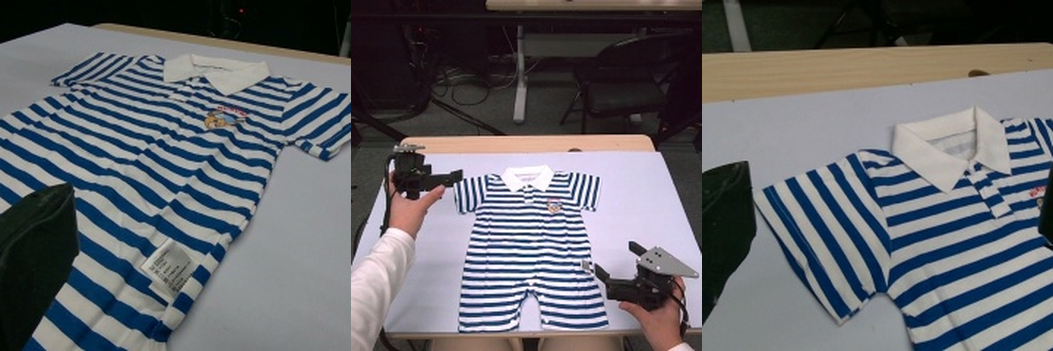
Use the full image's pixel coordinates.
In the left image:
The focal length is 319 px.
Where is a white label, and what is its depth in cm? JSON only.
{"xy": [170, 266], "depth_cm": 17.1}
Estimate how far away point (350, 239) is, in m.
0.20
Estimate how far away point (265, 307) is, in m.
0.17
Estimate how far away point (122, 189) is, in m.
0.23
